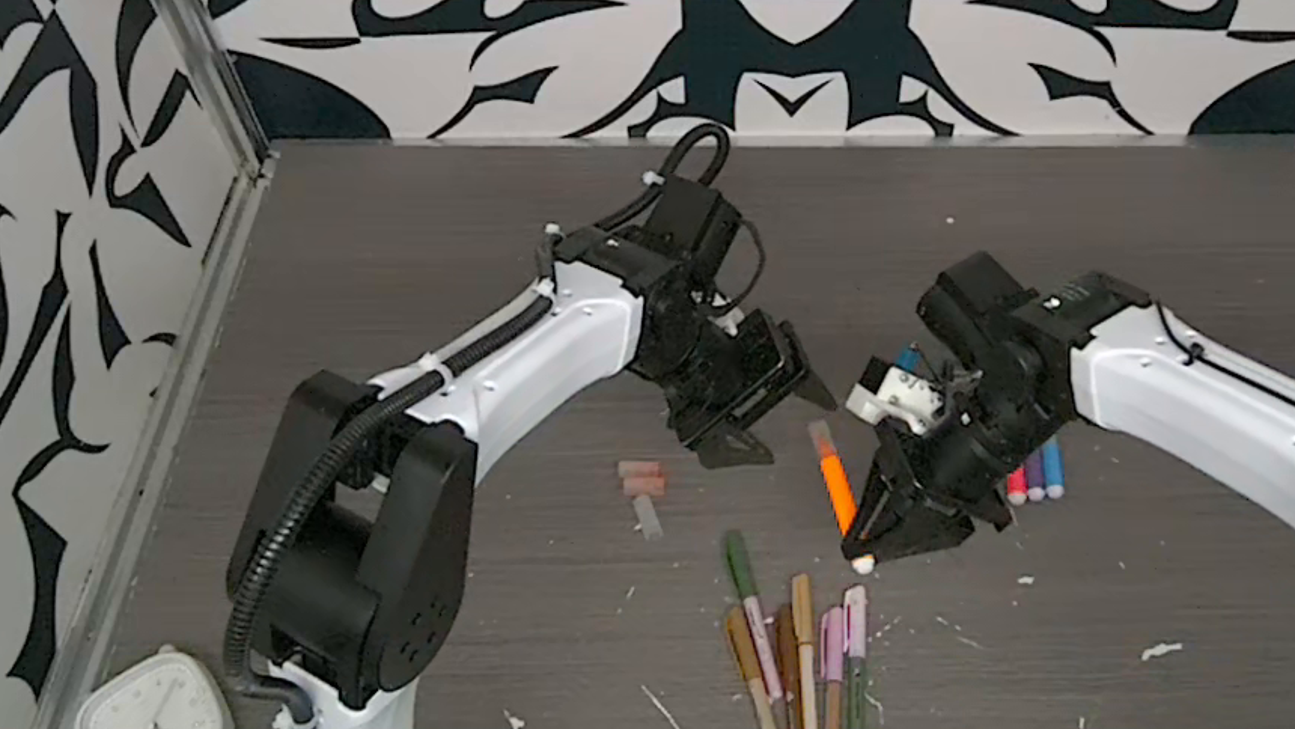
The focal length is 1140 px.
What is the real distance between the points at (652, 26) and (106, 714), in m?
0.755
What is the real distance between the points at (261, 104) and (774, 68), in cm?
56.1
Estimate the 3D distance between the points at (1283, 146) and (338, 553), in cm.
110.1
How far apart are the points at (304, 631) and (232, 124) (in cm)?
85.0
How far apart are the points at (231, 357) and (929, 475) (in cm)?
70.1
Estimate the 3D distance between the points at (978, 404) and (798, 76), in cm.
56.3
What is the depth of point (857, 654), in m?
0.874
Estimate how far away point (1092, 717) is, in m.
0.851
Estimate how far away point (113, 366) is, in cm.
102.5
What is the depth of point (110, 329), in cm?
102.4
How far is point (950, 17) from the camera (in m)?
1.159
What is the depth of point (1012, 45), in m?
1.182
